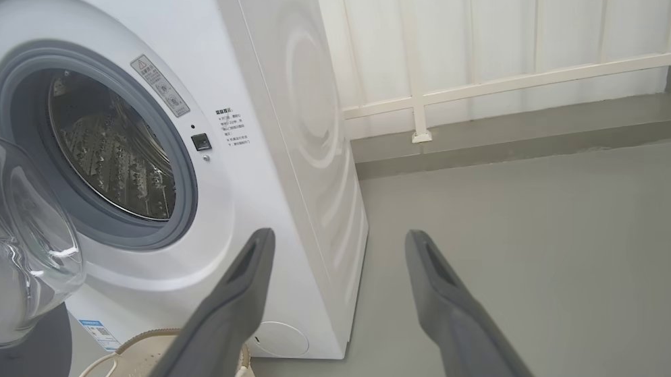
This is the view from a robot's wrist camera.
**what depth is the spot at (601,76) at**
1.193 meters

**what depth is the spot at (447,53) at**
1.201 meters

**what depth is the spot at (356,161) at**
1.273 meters

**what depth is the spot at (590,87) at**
1.218 meters

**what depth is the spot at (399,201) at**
1.092 meters

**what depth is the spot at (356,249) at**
0.780 meters

